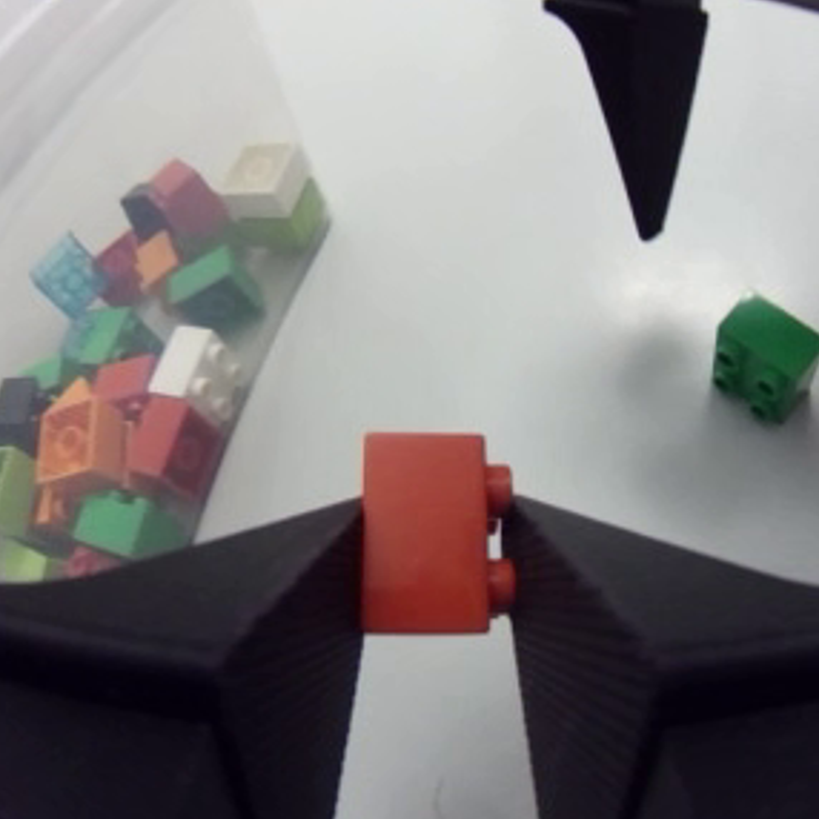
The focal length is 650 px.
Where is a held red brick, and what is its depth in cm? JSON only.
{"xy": [425, 531], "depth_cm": 10.3}
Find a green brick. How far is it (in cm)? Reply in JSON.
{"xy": [771, 347], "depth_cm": 17.7}
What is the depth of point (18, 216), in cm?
14.7
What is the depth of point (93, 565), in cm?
18.6
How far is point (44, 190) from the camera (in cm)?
15.5
